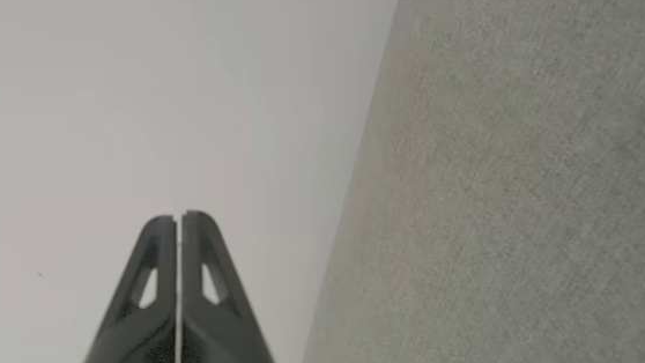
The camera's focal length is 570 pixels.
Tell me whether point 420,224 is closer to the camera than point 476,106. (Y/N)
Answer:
N
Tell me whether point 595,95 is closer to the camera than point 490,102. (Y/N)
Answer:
Y
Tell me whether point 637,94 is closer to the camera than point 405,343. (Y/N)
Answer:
Y
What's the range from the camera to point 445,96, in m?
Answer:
0.315
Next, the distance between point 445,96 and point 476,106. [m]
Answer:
0.032
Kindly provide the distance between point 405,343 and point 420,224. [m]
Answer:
0.074
